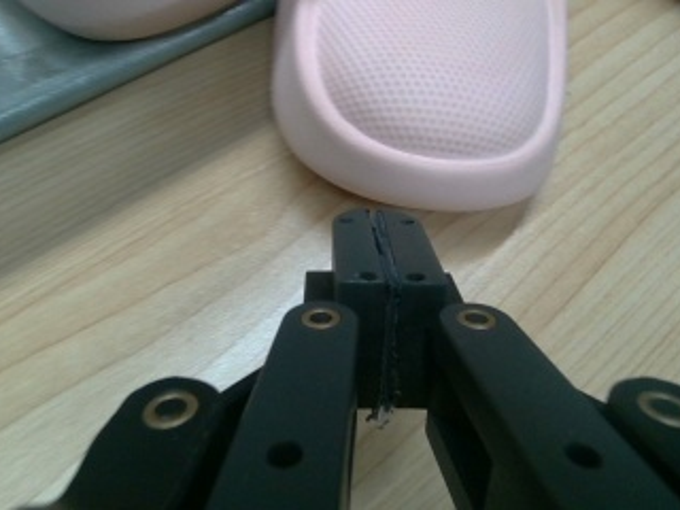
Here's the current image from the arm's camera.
Looking through the camera, the point at (445,236) is about 13.7 cm away.
Of the point at (79,396) and the point at (419,368), the more remote from the camera is the point at (79,396).
In the comparison between the point at (385,168) and the point at (368,345), the closer to the camera is the point at (368,345).
As for the point at (75,188) and the point at (383,387), the farther away is the point at (75,188).
The estimated distance from the point at (419,368) to the point at (445,236) is 6.5 cm.
